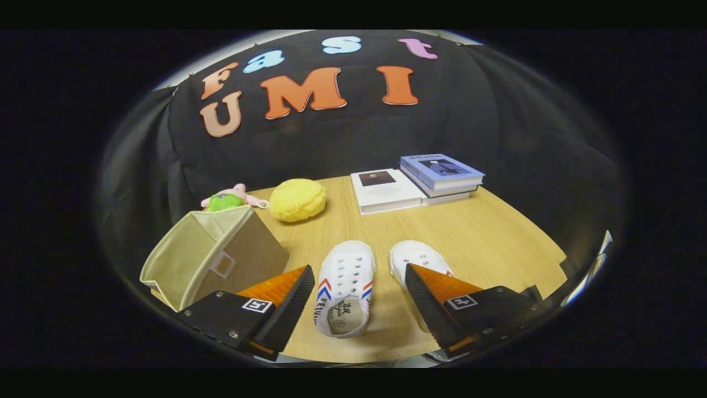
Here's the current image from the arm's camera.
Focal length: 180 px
Q: Find the depth of the white book located at column 386, row 190.
A: 50.5 cm.
Q: Need depth of the beige fabric storage box located at column 212, row 255 from the camera.
A: 14.2 cm.
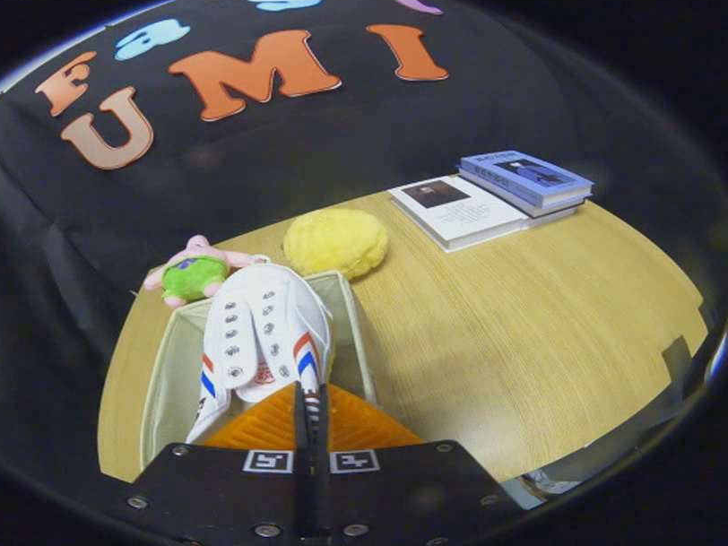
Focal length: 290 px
Q: Find the depth of the open storage box located at column 168, row 372.
A: 21.2 cm.
Q: Need depth of the spot at pixel column 429, row 273 from the camera.
A: 45.6 cm.
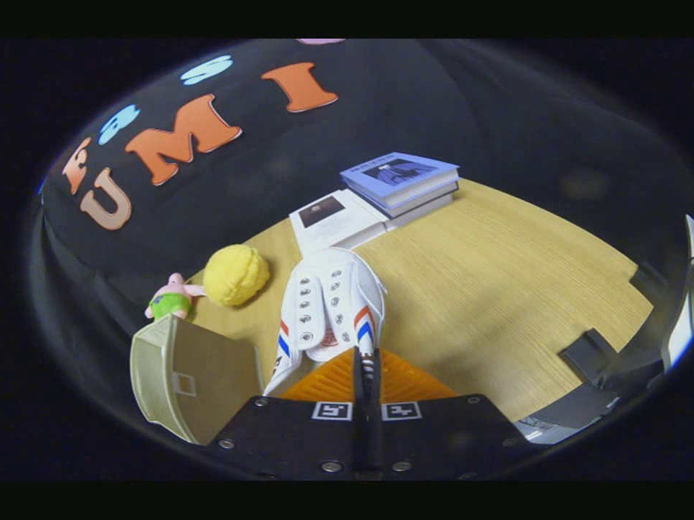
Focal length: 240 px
Q: Find the depth of the wooden table located at column 499, row 304.
A: 25.0 cm.
Q: Need depth of the beige storage box located at column 196, row 375 from the camera.
A: 21.6 cm.
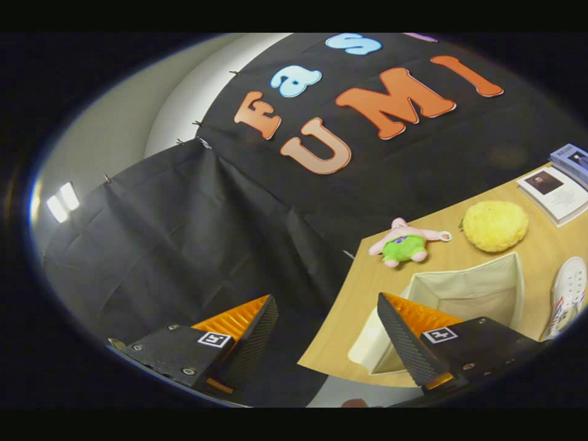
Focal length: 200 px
Q: Find the depth of the storage box located at column 467, row 294.
A: 24.4 cm.
Q: Need depth of the yellow sponge ball located at column 496, row 225 from the camera.
A: 25.2 cm.
